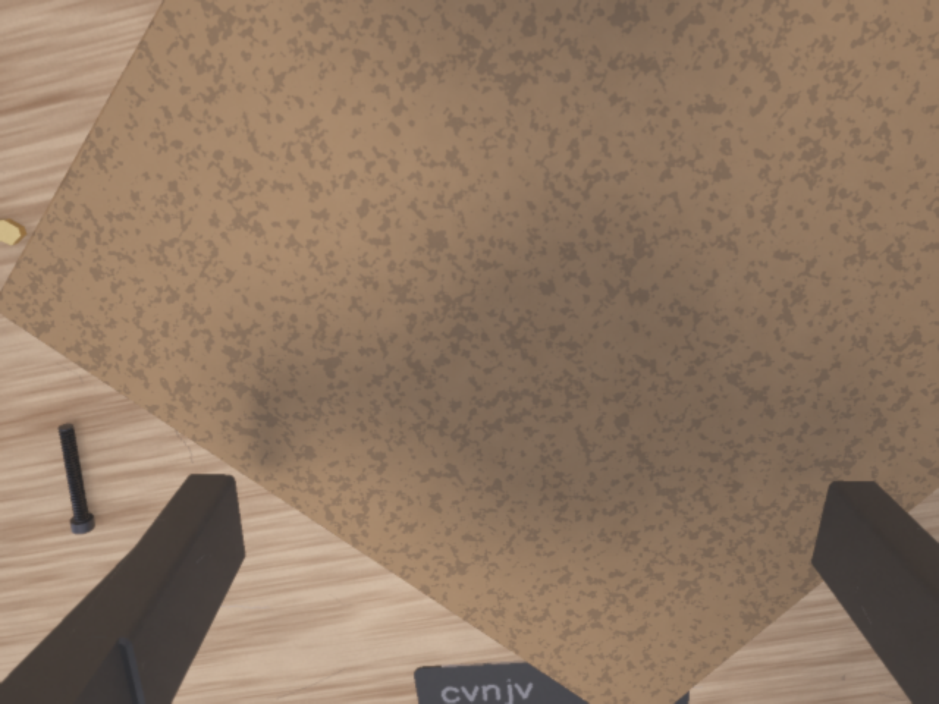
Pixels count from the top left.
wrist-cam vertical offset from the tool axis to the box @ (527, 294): Up: 3.4 cm.
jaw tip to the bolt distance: 14.0 cm.
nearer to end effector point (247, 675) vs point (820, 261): Point (820, 261).
